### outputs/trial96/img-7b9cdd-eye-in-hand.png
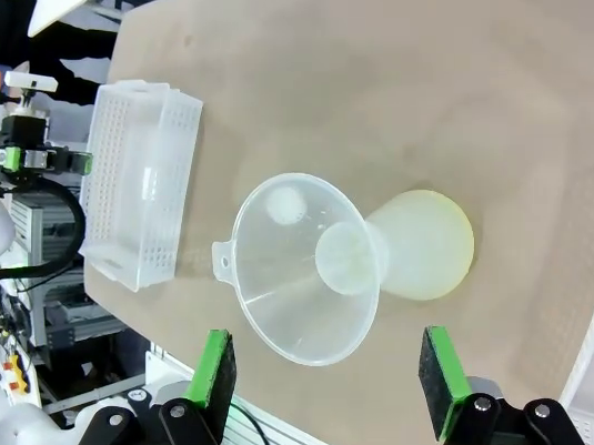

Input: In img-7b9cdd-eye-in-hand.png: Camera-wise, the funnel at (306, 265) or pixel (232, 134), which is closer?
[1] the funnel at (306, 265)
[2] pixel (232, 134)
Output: 1
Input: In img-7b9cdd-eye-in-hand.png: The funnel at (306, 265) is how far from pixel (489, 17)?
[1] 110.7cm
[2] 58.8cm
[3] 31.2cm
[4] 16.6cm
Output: 3
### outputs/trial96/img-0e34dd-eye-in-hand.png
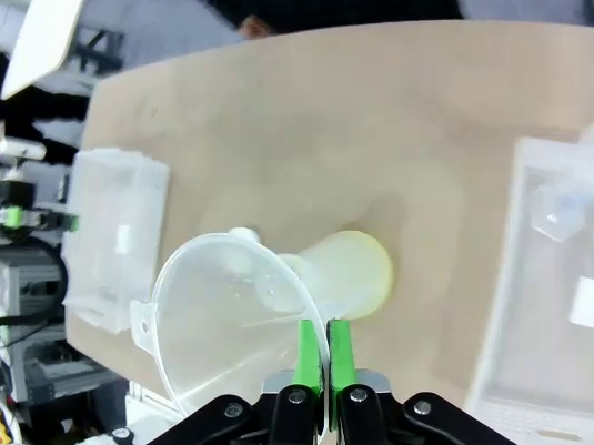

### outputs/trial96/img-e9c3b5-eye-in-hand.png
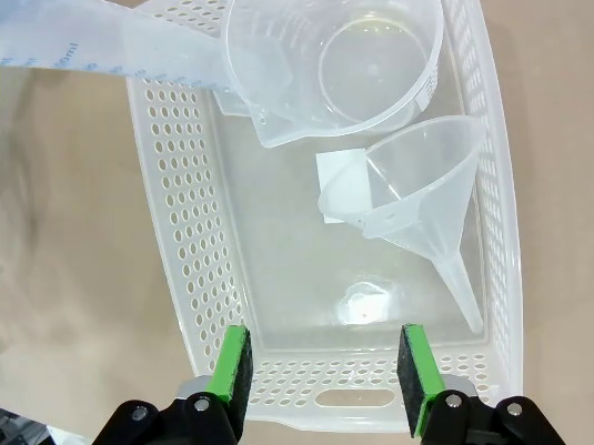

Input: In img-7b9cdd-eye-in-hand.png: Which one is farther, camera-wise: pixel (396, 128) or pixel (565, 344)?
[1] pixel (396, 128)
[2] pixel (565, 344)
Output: 1
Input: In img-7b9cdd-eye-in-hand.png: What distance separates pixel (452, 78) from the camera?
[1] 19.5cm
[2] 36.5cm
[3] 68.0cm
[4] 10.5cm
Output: 2
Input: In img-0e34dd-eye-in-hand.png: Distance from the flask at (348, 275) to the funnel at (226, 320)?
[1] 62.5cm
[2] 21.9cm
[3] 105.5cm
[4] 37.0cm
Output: 2
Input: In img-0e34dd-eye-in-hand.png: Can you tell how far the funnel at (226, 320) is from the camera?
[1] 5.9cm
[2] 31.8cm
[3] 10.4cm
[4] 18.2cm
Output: 4
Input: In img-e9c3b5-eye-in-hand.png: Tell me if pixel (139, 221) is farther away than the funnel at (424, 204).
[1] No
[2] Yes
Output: 2
